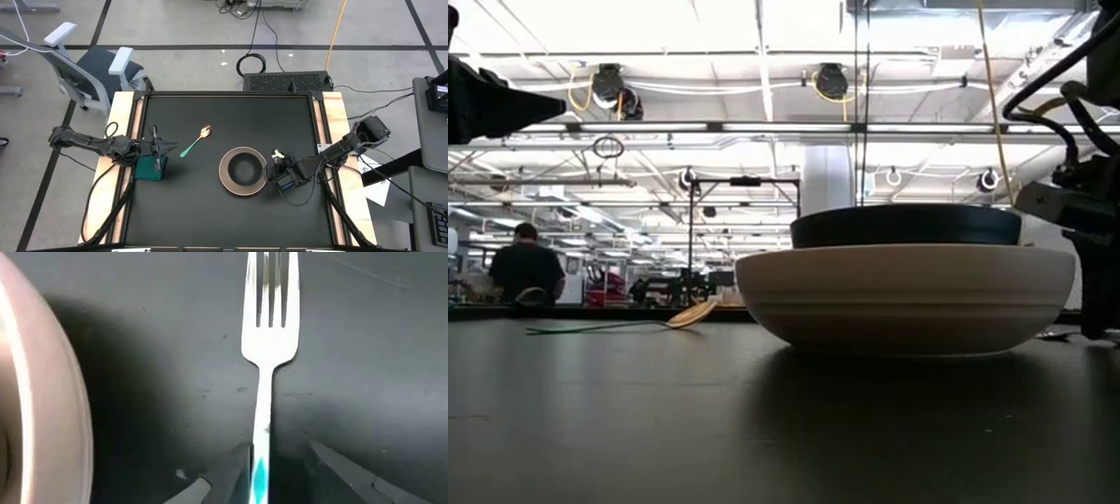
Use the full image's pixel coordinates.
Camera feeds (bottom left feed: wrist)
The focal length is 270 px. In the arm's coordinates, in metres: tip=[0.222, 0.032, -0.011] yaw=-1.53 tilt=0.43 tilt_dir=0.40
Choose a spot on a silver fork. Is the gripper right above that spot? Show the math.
Silver fork: pixel (270, 343)
Where the gripper would land: (278, 449)
Offset right in the picture ≈ -0.003 m
Offset up in the picture ≈ 0.045 m
Picture right, in the arm's axes = (cos(yaw), sin(yaw)) = (cos(-1.53), sin(-1.53)) = (0.041, -0.999)
Picture up, in the arm's axes = (-sin(yaw), cos(yaw)) = (0.999, 0.041)
Move = offset right × picture right + offset up × picture up = -0.003 × (0.041, -0.999) + 0.045 × (0.999, 0.041) = (0.045, 0.005) m
New position = tip + move = (0.222, 0.032) + (0.045, 0.005) = (0.267, 0.037) m
Distance to move = √(0.045² + 0.005²) = 0.045 m
Lined up (within 0.02 m)? 0.045 ≥ 0.02, so no
